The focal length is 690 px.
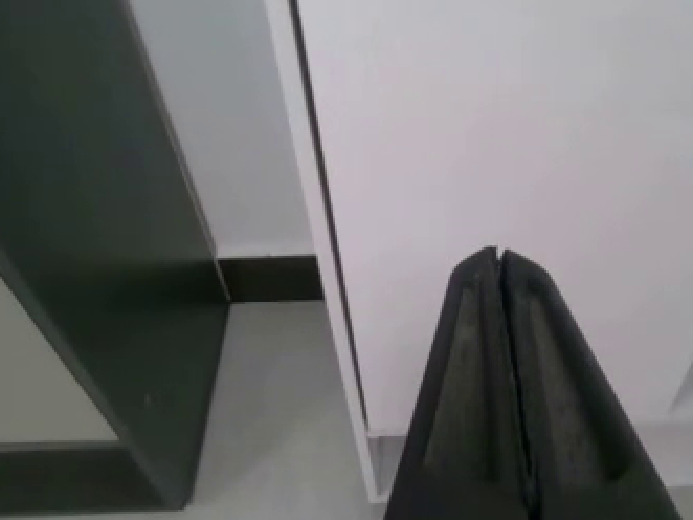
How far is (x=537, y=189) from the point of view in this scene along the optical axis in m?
0.36

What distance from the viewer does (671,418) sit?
0.51 meters

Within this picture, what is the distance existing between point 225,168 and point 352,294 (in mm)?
313

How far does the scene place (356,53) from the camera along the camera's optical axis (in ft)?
1.01

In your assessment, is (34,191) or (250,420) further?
(250,420)

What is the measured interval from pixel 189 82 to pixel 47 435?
310 mm

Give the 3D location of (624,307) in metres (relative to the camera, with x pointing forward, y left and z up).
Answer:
(0.419, -0.179, -0.030)

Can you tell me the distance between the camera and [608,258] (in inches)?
15.31

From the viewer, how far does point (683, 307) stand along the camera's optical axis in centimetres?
41.6

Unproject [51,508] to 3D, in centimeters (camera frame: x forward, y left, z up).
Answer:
(65.0, 26.6, -22.7)

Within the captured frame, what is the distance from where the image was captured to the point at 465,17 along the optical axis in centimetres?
29.3

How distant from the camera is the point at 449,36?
29.9 cm

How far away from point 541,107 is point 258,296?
530 mm

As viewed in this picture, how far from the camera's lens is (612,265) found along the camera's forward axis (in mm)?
393

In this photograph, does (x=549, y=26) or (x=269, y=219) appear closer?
(x=549, y=26)

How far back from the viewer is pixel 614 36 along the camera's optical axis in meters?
0.29

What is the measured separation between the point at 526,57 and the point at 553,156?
0.06 m

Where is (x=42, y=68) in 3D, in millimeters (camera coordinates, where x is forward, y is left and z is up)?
(459, 185, 117)

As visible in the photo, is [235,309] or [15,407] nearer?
[15,407]

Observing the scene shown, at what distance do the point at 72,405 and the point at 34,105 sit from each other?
0.689ft

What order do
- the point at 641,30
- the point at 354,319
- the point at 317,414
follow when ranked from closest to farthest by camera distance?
the point at 641,30 → the point at 354,319 → the point at 317,414

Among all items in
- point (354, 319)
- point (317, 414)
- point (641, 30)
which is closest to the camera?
point (641, 30)

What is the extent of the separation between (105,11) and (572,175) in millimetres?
378
